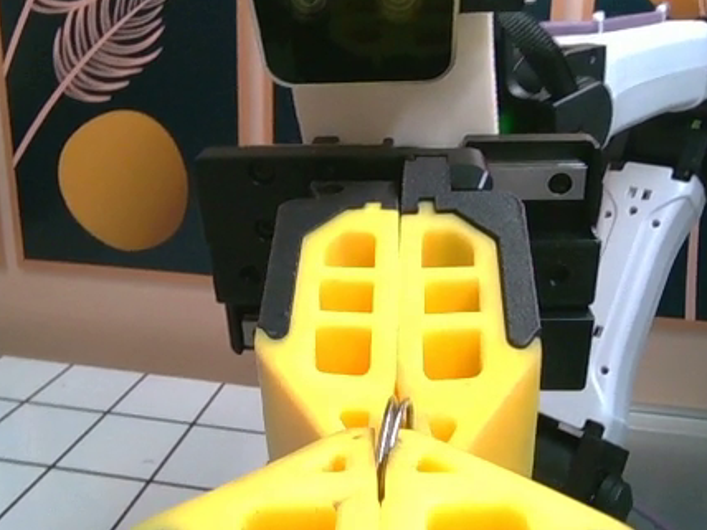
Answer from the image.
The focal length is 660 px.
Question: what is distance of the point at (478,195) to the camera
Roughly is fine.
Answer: Around 0.14 metres

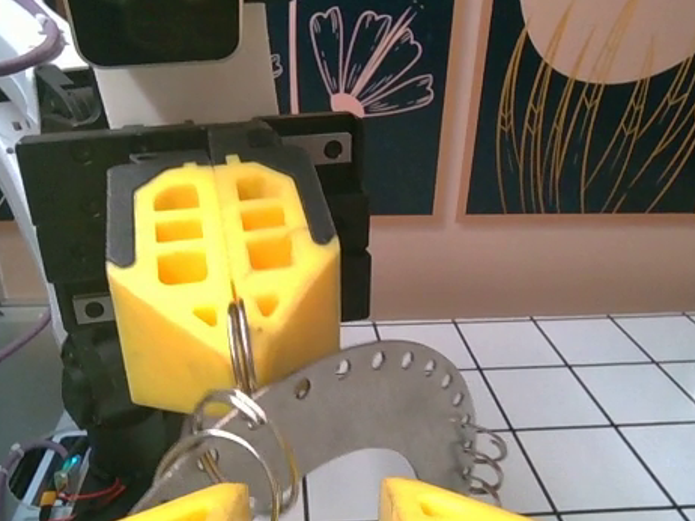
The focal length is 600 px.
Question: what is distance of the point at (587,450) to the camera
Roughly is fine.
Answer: Around 0.55 metres

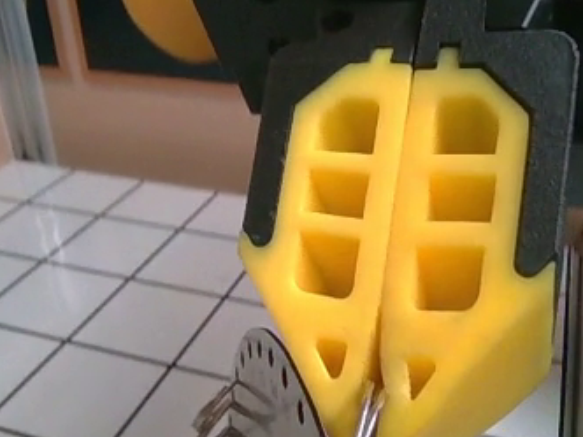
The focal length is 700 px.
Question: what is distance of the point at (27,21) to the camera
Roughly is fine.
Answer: Around 0.90 metres

